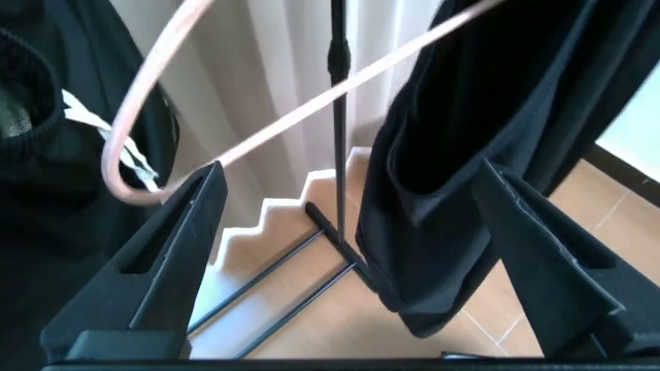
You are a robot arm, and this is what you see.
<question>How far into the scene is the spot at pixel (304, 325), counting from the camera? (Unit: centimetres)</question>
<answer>106.2 centimetres.</answer>
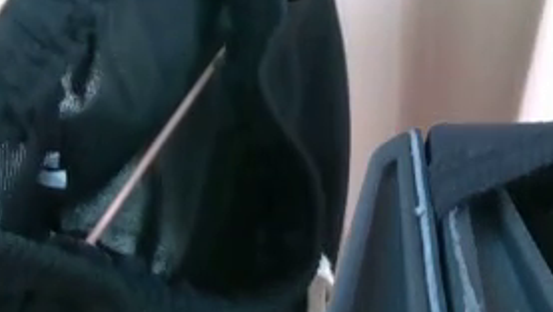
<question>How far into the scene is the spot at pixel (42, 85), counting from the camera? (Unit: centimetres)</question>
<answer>26.9 centimetres.</answer>
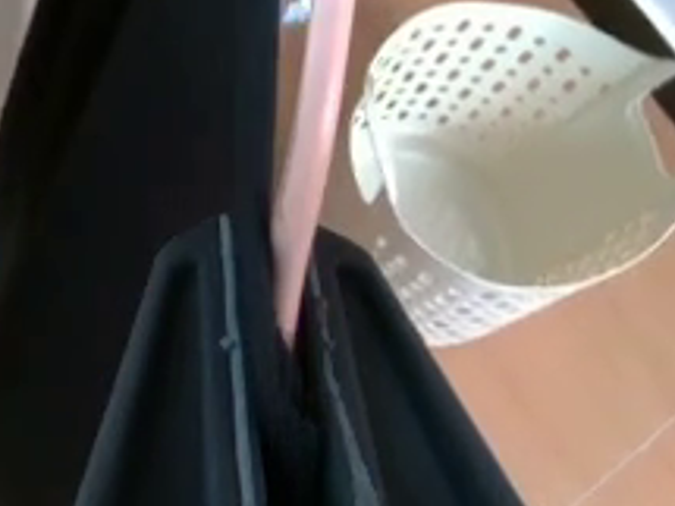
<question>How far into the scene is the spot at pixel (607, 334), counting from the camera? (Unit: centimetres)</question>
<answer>154.4 centimetres.</answer>
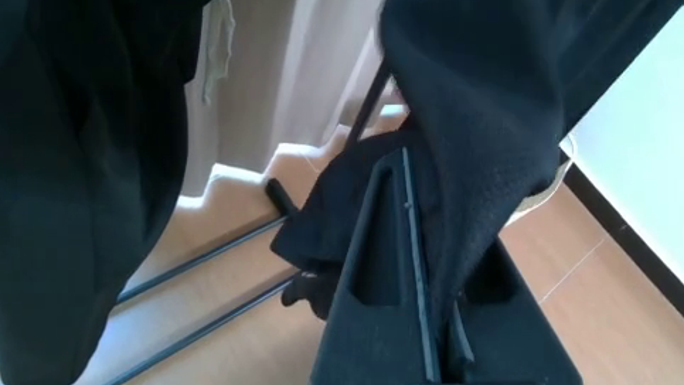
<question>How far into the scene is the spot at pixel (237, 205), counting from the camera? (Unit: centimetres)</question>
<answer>130.6 centimetres.</answer>
